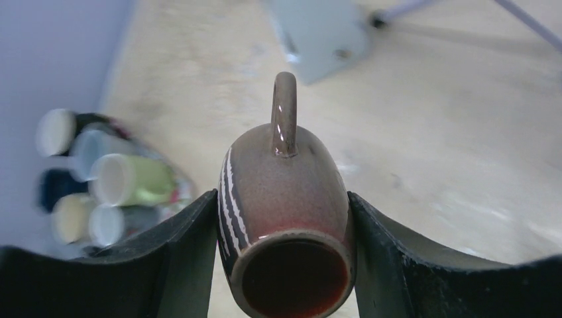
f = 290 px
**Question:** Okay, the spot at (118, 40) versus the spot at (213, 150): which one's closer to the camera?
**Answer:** the spot at (213, 150)

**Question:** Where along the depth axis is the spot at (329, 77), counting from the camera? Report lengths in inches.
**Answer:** 16.1 inches

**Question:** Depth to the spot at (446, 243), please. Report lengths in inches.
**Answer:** 13.1 inches

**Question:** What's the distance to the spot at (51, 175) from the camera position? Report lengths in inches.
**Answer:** 21.6 inches

